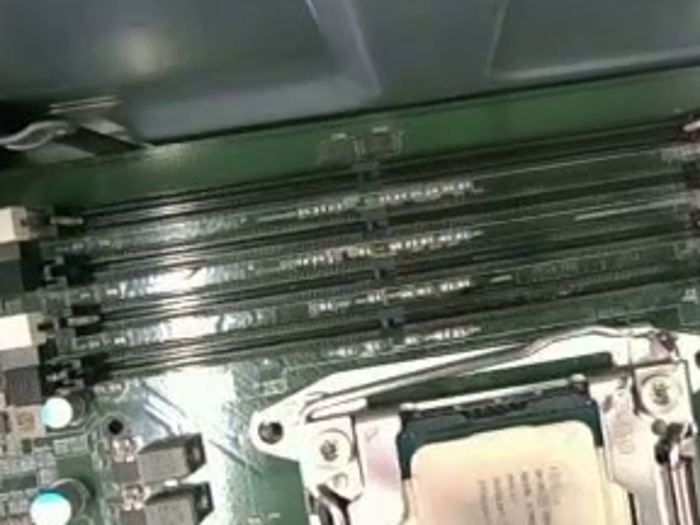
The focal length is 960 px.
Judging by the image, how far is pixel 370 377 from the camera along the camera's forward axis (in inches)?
8.19

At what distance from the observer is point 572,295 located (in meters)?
0.20

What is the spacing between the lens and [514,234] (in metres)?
0.20

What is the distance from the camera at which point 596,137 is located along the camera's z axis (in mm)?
202

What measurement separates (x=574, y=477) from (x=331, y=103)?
0.09 metres

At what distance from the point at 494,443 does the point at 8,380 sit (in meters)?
0.10

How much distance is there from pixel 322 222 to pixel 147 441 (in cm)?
6.0

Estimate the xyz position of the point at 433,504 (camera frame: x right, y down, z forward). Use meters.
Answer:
(0.018, 0.051, 0.201)

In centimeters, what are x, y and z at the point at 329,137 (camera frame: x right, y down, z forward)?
(-0.4, -2.7, 20.9)

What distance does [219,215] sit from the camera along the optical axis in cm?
21.1

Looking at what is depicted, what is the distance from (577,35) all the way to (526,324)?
0.07 metres

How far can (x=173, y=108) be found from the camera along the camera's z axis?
189 mm

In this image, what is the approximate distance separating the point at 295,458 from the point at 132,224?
2.36 inches

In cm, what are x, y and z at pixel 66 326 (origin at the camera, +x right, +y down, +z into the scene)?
(-5.6, 1.3, 20.5)

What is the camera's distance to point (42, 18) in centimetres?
12.9

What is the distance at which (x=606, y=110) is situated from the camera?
0.664 feet

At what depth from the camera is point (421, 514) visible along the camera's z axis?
0.660ft

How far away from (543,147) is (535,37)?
0.149ft
